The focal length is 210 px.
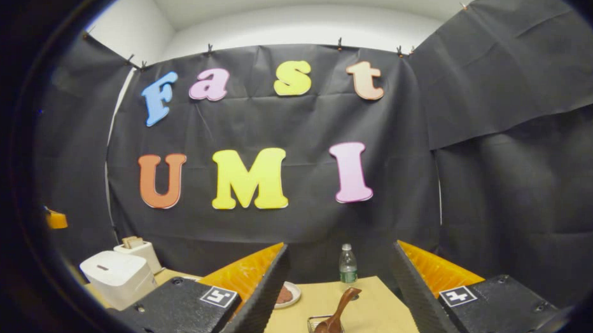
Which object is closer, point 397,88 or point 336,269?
point 336,269

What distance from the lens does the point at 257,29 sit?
3.723 feet

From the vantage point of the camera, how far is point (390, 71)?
1.047 m

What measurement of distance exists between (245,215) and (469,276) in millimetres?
917

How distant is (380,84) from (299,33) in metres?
0.750

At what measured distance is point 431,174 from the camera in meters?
0.865

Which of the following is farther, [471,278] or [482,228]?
[482,228]

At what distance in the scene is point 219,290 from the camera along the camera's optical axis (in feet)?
0.250

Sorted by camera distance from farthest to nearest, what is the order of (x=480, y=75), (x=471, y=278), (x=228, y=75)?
1. (x=228, y=75)
2. (x=480, y=75)
3. (x=471, y=278)

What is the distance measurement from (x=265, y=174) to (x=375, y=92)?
772 millimetres

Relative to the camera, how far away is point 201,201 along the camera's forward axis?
2.967 feet

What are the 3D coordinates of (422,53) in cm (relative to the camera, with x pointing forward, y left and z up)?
(91.5, -75.0, 83.6)

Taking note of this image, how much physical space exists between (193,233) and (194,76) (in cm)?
94.6

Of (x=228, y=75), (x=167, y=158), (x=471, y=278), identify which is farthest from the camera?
(x=228, y=75)

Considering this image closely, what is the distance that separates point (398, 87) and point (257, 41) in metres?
0.992

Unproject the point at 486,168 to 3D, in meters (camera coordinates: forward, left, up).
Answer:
(0.551, -0.749, -0.008)

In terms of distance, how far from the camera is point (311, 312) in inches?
19.45

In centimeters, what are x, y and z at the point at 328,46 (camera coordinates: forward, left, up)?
(110.8, -16.5, 89.6)

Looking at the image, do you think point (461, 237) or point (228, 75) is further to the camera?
point (228, 75)

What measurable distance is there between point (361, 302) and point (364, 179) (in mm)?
610

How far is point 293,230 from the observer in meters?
0.874

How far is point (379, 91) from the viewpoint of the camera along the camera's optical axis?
1.008m

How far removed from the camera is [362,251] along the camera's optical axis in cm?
83.3
